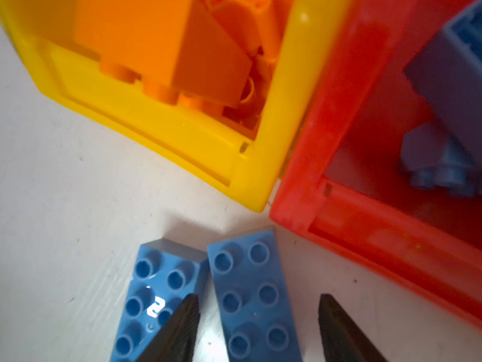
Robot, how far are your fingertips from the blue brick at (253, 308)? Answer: 0.3 centimeters
